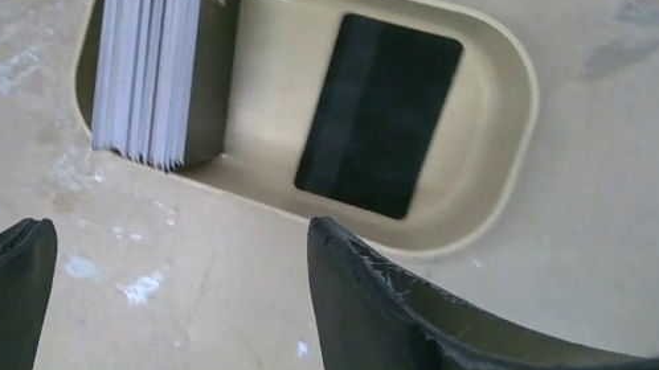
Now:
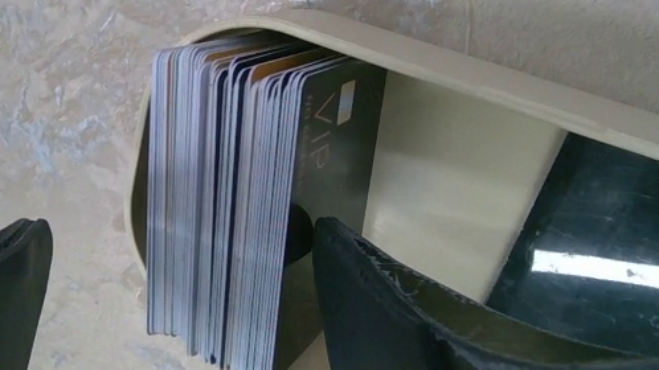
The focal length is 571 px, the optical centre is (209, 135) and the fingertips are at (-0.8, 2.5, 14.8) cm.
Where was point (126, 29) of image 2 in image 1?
out of view
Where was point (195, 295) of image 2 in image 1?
[129, 121]
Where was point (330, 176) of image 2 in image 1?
[212, 41]
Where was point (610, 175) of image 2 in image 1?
[364, 39]
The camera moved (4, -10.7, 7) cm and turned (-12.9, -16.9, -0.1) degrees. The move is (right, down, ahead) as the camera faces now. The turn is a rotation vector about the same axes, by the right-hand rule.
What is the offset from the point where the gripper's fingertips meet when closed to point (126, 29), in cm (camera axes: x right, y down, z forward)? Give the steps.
Match in image 1: out of view, so can't triangulate
Estimated depth: about 21.5 cm
Right of the camera = (x - centre x) * depth / focal length = (126 - 209) * 21.5 / 571 = -3.1 cm
Down from the camera = (y - centre y) * depth / focal length = (29 - 135) * 21.5 / 571 = -4.0 cm
Offset = (right, down, depth) - fingertips = (-3.1, -4.0, 21.5) - (-0.8, 2.5, 14.8) = (-2.3, -6.5, 6.7) cm
Is that point where the fingertips would close? no
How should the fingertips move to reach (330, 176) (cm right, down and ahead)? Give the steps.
Match in image 1: (212, 41)
Lens distortion: small
Without the rotation = (212, 41) rotated by (12.9, 16.9, 0.1) degrees = (393, -108)
Disparity in y = -108 - 176 = -284 px
Pixels from centre = -108 - 135 = -243 px
Depth = (focal length * move down - pixels from centre * move ahead) / disparity = (571 * (-10.7) - (-243) * 7) / (-284) = (-6109.7 - (-1701)) / (-284) = -4408.7 / (-284) = 15.5 cm
Right of the camera = (x - centre x) * depth / focal length = (330 - 209) * 15.5 / 571 = 3.3 cm
Down from the camera = (y - centre y) * depth / focal length = (176 - 135) * 15.5 / 571 = 1.1 cm
Offset = (right, down, depth) - fingertips = (3.3, 1.1, 15.5) - (-0.8, 2.5, 14.8) = (4.1, -1.4, 0.7) cm
Is that point where the fingertips would close? maybe
